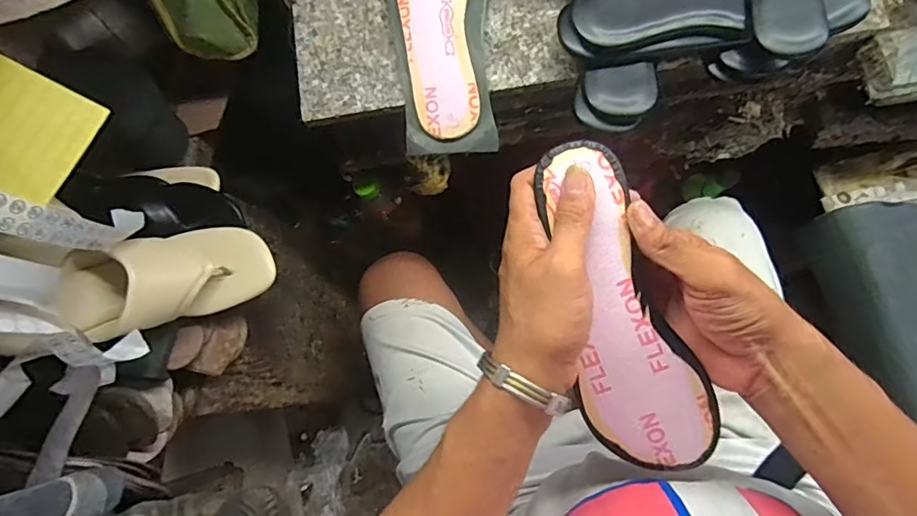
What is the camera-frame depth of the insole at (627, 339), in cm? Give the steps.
Edges: (550, 149), (682, 469)
Real size parallel to the image plane ≈ 23.6 cm
Size in the image = √((682 - 550)² + (469 - 149)²) = 346 px
Focal length ≈ 530 px
Depth = focal length × real size / size in the image = 530 × 23.6 / 346 = 36.2 cm
